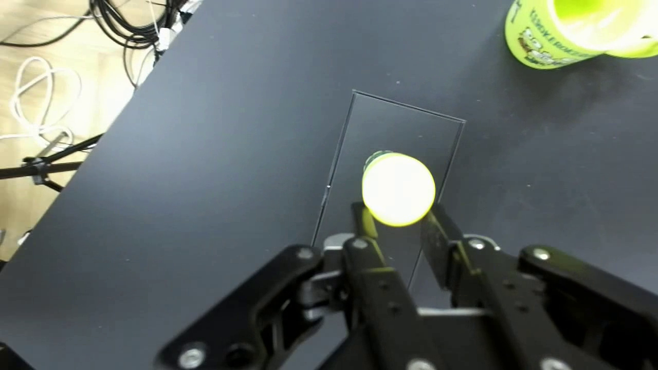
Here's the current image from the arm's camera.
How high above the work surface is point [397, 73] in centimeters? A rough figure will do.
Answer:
Measured up from the work surface, point [397, 73] is at 0 cm.
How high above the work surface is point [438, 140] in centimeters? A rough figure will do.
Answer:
Point [438, 140] is 8 cm above the work surface.
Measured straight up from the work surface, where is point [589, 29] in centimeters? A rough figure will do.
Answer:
Point [589, 29] is 2 cm above the work surface.
